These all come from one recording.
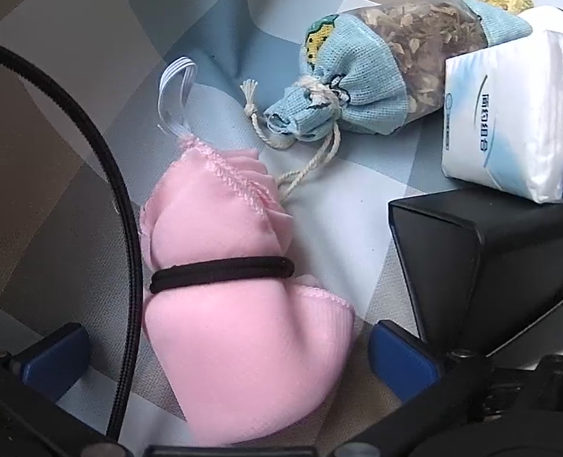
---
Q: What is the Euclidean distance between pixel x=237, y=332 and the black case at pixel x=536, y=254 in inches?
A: 3.4
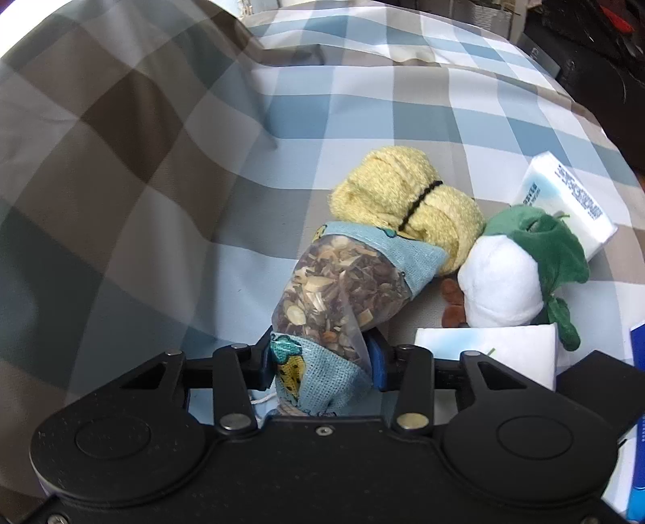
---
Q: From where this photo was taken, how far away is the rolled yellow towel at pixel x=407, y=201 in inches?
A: 5.9
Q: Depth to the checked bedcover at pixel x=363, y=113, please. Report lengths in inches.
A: 10.1
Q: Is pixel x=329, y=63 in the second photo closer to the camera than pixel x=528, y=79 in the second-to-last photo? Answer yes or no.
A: No.
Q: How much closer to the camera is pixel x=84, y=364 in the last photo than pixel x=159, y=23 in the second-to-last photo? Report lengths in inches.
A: 2.6
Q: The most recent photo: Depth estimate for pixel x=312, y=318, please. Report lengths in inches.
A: 4.4
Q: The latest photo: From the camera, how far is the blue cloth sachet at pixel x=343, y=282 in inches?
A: 4.7
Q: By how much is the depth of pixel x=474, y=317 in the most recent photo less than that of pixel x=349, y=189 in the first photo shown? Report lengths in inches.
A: 1.8
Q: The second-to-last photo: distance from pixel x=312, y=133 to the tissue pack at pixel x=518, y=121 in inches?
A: 2.9
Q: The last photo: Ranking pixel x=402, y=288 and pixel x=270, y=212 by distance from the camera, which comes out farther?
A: pixel x=270, y=212
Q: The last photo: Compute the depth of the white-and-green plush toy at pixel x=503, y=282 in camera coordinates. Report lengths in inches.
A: 4.4
